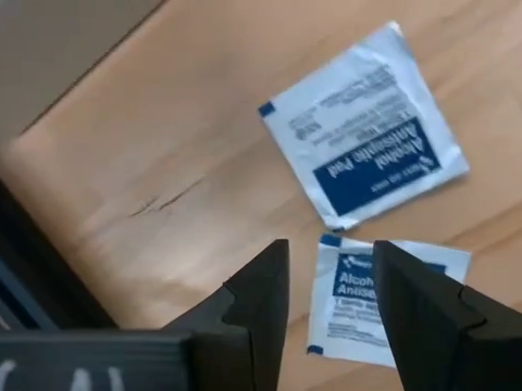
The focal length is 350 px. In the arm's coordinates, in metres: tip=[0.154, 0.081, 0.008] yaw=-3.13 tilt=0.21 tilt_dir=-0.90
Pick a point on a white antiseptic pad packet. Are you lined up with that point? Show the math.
White antiseptic pad packet: at (357, 124)
Spot straight below the gripper: (336, 247)
Offset right in the image ≈ 0.006 m
Offset up in the image ≈ 0.041 m
Image right, in the arm's axes = (cos(yaw), sin(yaw)) = (cos(-3.13), sin(-3.13)) = (-1.000, -0.012)
Image up, in the arm's axes = (-sin(yaw), cos(yaw)) = (0.012, -1.000)
Move = offset right × image right + offset up × image up = 0.006 × (-1.000, -0.012) + 0.041 × (0.012, -1.000) = (-0.006, -0.041) m
Target = tip + move = (0.154, 0.081) + (-0.006, -0.041) = (0.148, 0.040) m
Distance to move = √((-0.006)² + (-0.041)²) = 0.041 m
Lined up (within 0.02 m)? 0.041 ≥ 0.02, so no
